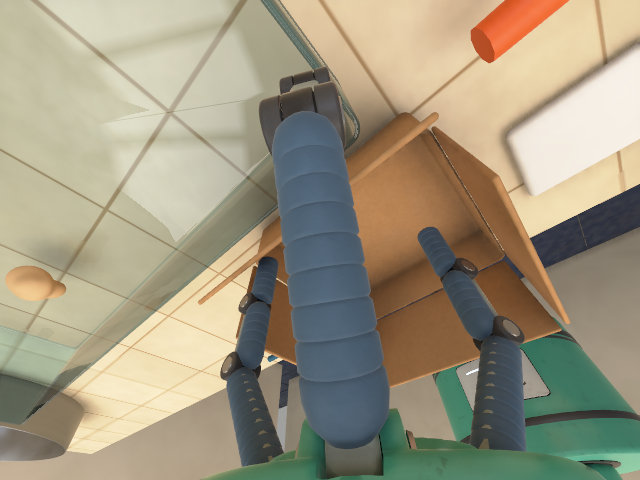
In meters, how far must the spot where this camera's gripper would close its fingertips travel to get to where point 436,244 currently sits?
0.07

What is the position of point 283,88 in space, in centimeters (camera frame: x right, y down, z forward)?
(-1.3, -5.3, 8.8)

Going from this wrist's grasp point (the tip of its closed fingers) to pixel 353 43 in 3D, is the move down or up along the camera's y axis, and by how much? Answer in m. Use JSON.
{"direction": "up", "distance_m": 0.145}

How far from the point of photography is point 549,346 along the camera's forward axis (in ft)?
1.72

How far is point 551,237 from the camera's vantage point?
1.49 m

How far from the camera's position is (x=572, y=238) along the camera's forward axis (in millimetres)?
1497

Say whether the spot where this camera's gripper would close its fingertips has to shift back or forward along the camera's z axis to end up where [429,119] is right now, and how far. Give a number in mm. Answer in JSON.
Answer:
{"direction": "back", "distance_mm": 54}

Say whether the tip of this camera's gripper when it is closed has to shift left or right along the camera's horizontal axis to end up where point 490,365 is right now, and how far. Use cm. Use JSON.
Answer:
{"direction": "right", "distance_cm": 6.1}

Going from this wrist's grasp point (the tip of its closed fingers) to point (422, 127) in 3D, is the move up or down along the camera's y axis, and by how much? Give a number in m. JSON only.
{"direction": "up", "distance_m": 0.034}

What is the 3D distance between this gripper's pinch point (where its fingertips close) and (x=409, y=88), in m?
0.15

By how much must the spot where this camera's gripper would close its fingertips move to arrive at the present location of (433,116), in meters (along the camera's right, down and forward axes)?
(0.042, -0.038, -0.055)

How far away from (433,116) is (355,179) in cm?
4.7

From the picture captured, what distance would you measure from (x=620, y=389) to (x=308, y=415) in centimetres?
192.3

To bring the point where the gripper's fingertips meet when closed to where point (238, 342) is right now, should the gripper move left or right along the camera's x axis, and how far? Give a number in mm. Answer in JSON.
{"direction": "left", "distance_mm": 62}

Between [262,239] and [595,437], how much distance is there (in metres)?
0.62

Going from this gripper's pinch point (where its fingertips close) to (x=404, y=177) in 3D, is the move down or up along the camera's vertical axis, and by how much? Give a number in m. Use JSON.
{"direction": "up", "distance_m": 0.051}

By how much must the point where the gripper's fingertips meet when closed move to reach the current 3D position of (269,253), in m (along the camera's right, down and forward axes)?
(-0.076, 0.037, 0.145)

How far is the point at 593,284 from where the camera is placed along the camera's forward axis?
1.45 metres

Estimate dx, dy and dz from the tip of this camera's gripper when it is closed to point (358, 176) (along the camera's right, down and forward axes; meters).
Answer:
(0.009, -0.014, -0.037)

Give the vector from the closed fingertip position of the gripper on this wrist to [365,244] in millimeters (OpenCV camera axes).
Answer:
(52, 27, 177)
